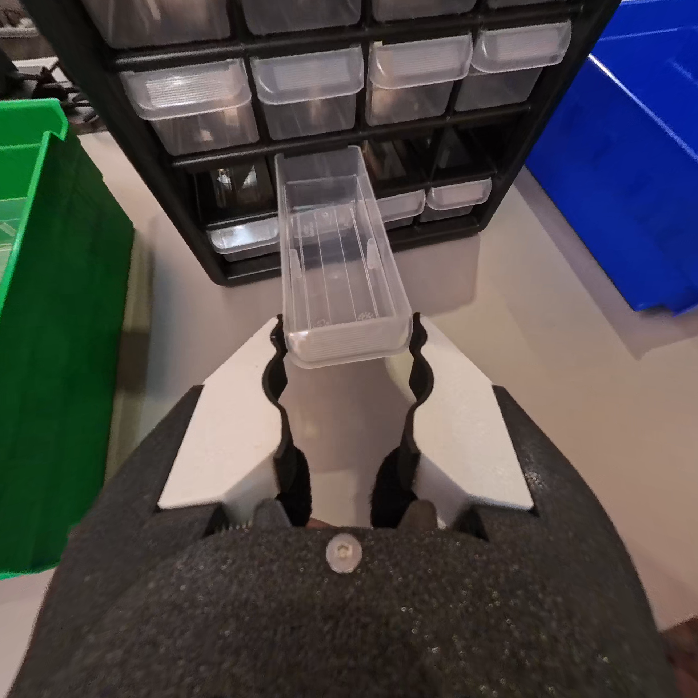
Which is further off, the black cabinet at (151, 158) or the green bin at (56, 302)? The green bin.
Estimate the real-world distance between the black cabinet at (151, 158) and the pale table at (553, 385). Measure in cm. 31.5 centimetres.
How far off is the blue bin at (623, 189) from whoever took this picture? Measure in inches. 9.7 inches.
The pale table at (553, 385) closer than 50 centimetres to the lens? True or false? True.
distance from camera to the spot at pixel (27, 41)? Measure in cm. 157.6 centimetres.
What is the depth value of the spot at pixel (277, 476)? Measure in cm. 7.1 centimetres.
